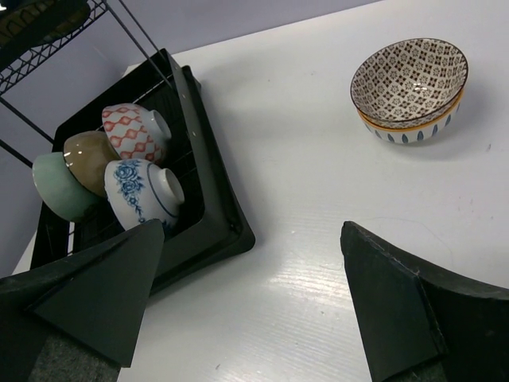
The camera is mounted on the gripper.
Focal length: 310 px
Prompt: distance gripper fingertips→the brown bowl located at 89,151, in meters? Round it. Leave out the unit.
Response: 0.38

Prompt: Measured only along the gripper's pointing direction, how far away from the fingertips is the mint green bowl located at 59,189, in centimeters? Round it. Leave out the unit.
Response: 20

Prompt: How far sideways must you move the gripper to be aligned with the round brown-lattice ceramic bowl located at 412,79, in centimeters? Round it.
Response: 19 right

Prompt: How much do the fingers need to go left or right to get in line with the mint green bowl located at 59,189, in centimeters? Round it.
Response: 28 left

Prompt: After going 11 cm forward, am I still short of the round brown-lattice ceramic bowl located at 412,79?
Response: Yes

